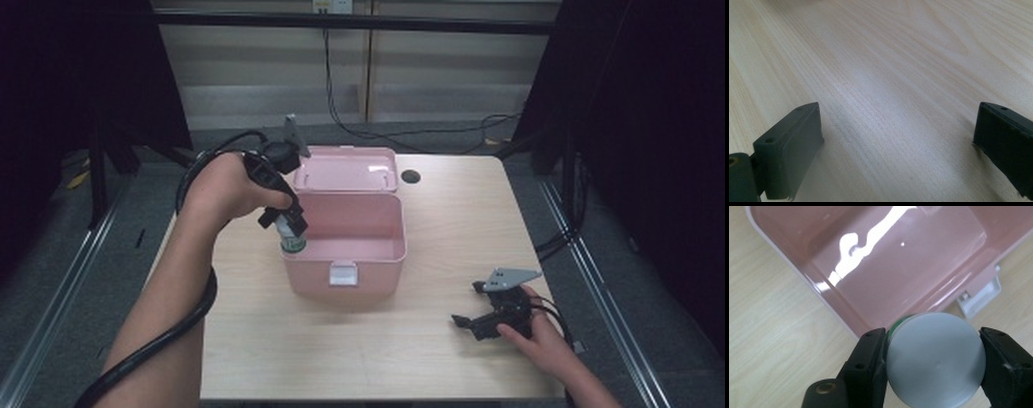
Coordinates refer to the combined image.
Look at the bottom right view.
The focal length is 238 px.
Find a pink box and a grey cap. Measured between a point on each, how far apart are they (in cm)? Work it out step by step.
Pink box: at (908, 250), depth ~ 30.7 cm
Grey cap: at (934, 361), depth ~ 8.8 cm
Offset in the image plane ~ 11.7 cm
Depth offset = 30.7 - 8.8 = 21.9 cm
Straight-line distance = sqrt(offset in the image plane**2 + depth offset**2) = sqrt(11.7**2 + 21.9**2) = 24.8 cm
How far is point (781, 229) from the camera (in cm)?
23.2
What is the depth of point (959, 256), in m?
0.32
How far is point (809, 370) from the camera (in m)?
0.30
